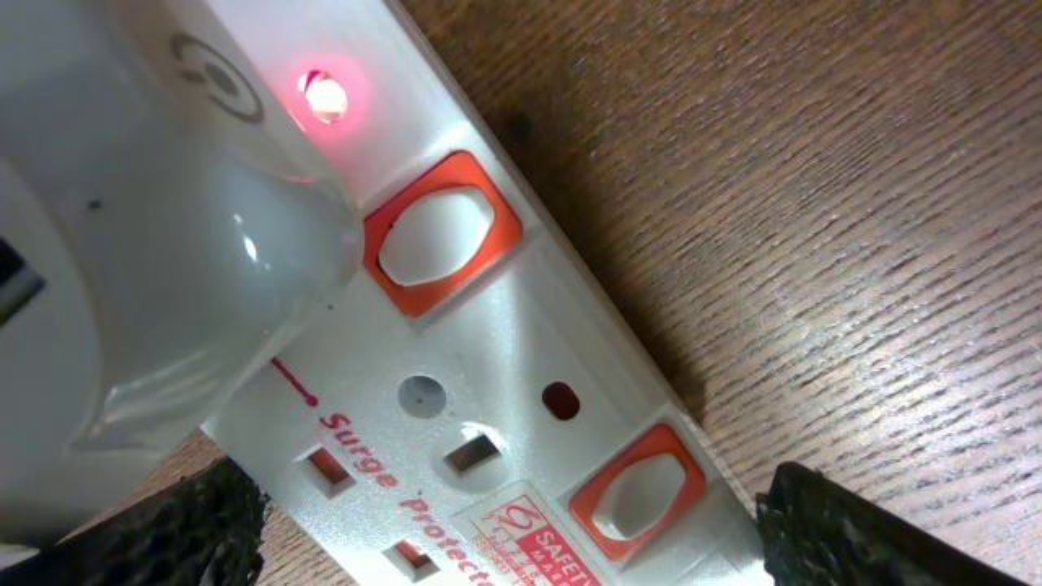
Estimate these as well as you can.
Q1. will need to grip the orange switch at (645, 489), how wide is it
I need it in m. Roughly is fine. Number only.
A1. 0.02

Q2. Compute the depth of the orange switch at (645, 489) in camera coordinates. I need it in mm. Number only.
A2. 87

